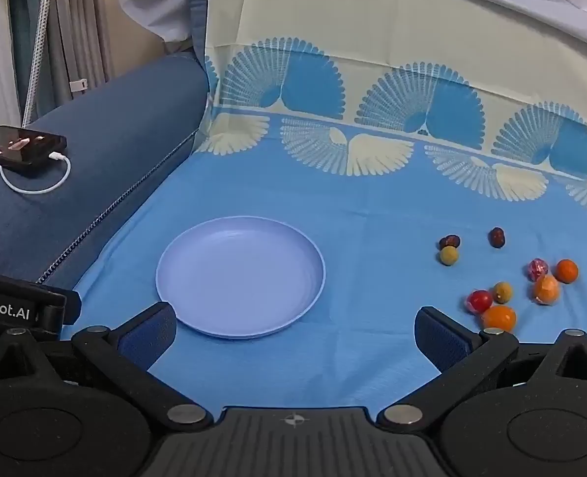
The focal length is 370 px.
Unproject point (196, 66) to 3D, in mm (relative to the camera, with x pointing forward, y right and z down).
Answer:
(714, -212, -370)

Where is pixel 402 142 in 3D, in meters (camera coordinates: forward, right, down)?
(0.710, 0.223, -0.195)

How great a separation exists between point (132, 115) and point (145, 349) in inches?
20.76

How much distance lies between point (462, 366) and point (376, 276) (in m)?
0.386

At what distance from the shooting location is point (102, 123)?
0.478 m

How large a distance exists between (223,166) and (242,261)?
0.862 feet

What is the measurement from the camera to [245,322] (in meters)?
0.390

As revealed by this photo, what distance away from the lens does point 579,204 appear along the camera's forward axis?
22.62 inches

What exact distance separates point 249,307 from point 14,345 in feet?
1.106

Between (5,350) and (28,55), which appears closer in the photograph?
(5,350)

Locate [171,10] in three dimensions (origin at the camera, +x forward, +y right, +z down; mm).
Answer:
(696, -285, -522)

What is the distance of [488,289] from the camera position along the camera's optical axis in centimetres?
42.9

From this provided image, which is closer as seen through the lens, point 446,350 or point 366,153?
point 446,350

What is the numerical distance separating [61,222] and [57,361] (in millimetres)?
383

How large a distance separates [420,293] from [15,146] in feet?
1.778

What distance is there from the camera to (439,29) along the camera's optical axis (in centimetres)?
60.1

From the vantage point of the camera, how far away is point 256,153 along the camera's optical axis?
69.7cm

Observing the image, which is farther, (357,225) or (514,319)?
(357,225)

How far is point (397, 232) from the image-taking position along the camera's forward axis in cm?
52.1

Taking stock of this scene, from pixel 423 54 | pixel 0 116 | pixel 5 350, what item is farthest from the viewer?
pixel 0 116

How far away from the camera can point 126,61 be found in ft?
3.249

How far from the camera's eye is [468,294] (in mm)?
425

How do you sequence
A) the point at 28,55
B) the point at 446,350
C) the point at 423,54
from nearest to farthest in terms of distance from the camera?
the point at 446,350 < the point at 423,54 < the point at 28,55
